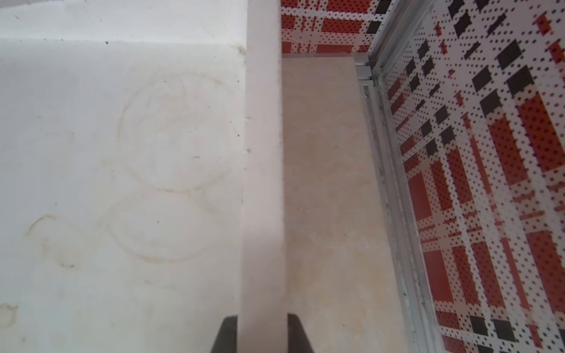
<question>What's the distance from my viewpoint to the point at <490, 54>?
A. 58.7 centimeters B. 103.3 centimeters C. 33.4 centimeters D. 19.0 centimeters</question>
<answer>C</answer>
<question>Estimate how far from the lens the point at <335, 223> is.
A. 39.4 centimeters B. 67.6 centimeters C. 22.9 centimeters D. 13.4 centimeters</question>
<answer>A</answer>
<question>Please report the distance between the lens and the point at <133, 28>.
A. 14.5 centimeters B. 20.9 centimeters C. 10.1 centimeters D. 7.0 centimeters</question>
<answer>A</answer>
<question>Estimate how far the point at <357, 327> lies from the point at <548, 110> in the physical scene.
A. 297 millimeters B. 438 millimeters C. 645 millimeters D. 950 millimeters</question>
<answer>A</answer>
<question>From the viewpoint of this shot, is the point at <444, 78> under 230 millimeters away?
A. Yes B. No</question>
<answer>B</answer>
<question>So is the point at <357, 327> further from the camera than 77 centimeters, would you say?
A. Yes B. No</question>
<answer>B</answer>
